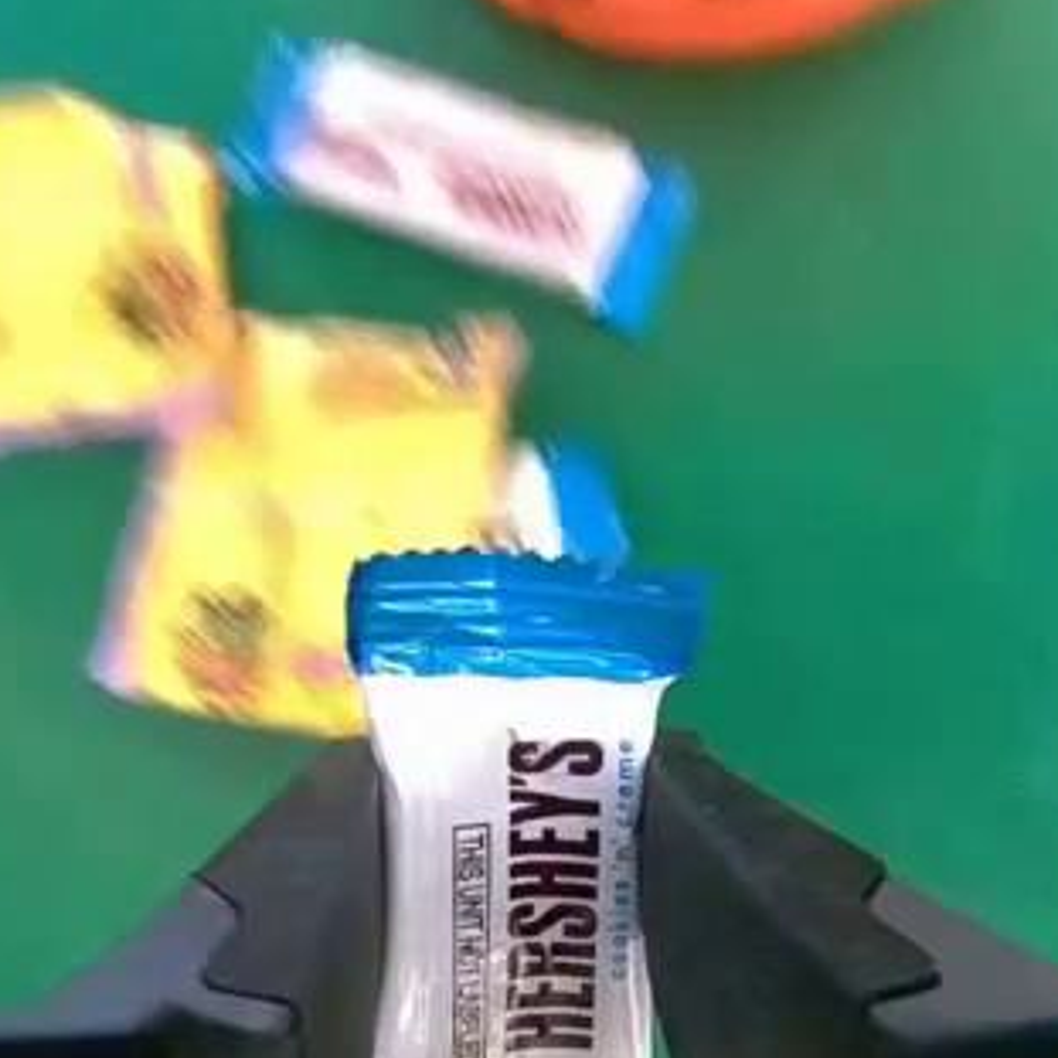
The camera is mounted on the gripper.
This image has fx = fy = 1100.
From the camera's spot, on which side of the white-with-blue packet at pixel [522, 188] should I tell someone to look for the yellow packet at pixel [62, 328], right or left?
Left
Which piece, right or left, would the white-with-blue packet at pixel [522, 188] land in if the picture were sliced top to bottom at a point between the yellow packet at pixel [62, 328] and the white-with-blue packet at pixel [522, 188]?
Right
